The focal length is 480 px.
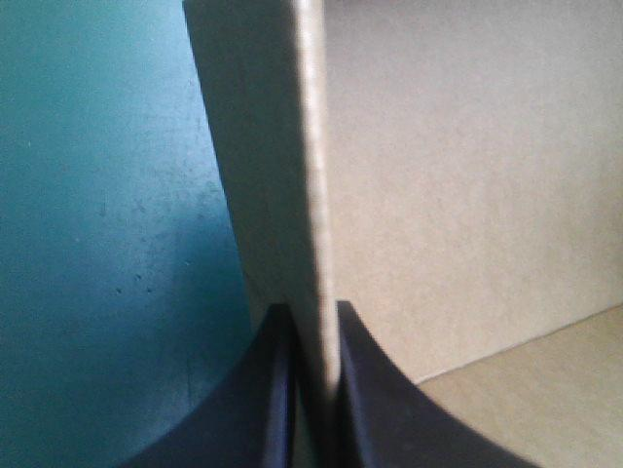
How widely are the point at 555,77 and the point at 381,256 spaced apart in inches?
4.10

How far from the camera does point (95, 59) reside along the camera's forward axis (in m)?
0.30

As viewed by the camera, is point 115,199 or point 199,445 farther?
point 115,199

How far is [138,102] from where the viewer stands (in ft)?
0.99

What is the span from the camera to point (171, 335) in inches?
11.57

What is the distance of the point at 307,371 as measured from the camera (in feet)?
0.34

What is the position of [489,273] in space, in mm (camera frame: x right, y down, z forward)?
(81, 28, 216)

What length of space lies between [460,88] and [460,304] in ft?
0.31

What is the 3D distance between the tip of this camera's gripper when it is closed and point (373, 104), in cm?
9.3

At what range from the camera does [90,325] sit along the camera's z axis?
0.920 feet

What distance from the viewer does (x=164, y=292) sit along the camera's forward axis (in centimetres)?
29.6

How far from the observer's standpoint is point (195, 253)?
304mm

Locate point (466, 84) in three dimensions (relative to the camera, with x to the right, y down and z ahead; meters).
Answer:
(0.062, -0.049, 0.187)

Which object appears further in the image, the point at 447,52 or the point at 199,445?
the point at 447,52

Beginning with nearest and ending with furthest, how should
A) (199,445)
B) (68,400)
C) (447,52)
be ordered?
(199,445)
(447,52)
(68,400)

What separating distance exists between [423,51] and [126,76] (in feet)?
0.66

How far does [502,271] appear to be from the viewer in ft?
0.72

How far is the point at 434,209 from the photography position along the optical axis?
19.8 cm

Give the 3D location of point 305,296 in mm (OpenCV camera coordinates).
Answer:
(0, 17, 95)

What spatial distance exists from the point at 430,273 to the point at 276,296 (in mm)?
106

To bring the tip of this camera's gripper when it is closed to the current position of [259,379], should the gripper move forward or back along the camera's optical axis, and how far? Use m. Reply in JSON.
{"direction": "back", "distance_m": 0.039}

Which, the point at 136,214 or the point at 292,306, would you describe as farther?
the point at 136,214

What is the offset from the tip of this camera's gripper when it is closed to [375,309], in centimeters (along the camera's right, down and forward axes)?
(2.7, 1.0, 8.2)

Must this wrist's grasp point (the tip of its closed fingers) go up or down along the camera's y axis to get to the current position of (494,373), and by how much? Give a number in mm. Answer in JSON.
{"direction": "down", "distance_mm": 43}

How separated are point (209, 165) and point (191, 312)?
9.4cm

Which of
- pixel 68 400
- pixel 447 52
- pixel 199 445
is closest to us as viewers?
pixel 199 445
